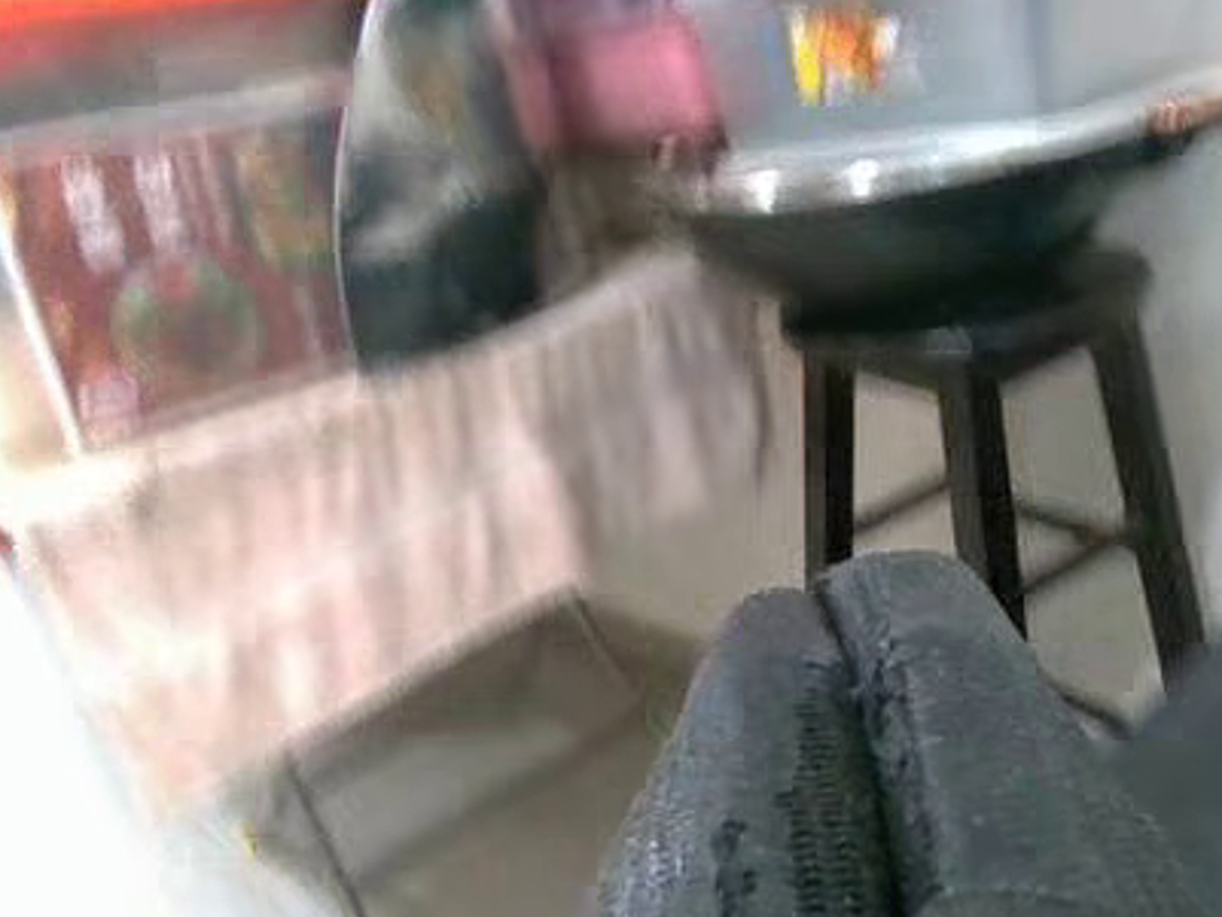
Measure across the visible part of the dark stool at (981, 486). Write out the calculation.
Real size ≈ 26.5 cm
Edges: (804, 514), (1165, 457)
Size in pixels = sqrt((1165 - 804)^2 + (514 - 457)^2) = 365 px
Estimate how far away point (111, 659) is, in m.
0.75
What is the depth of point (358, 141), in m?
0.82
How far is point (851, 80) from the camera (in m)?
0.79
